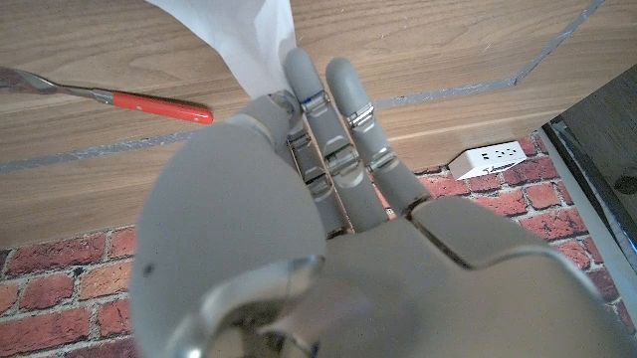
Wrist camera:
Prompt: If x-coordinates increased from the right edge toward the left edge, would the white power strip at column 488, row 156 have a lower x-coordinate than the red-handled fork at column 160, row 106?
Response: Yes

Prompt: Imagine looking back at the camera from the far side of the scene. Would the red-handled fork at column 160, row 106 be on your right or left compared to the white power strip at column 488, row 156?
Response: Right

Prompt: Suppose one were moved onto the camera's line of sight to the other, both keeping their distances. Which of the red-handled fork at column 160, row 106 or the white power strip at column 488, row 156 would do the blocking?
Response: The red-handled fork

